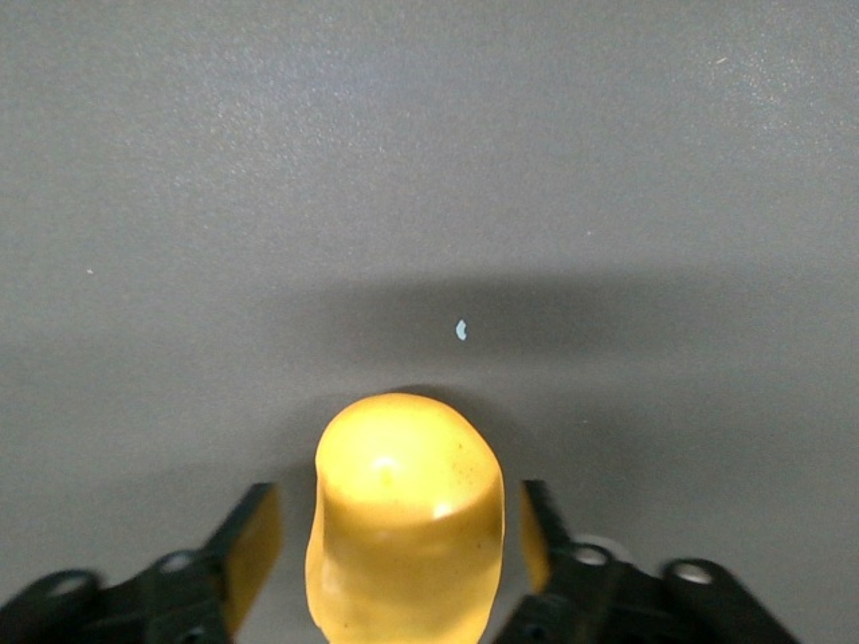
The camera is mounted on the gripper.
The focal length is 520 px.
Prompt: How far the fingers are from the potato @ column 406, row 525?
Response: The distance separating the potato @ column 406, row 525 from the fingertips is 3.0 cm.

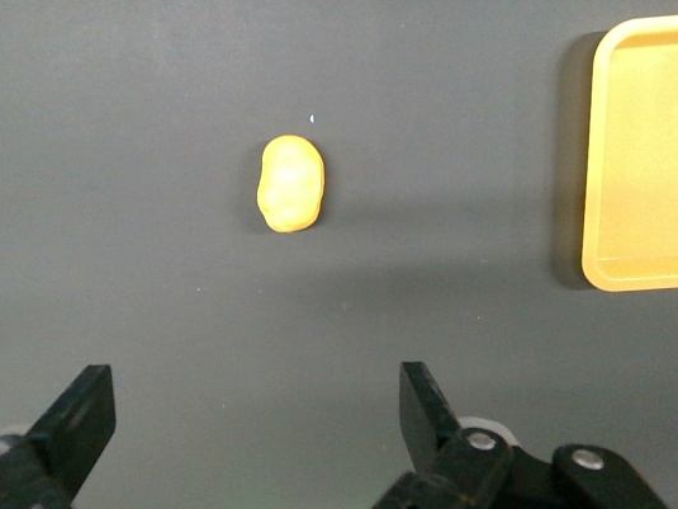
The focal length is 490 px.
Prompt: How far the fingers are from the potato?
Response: The distance separating the potato from the fingertips is 30.4 cm.

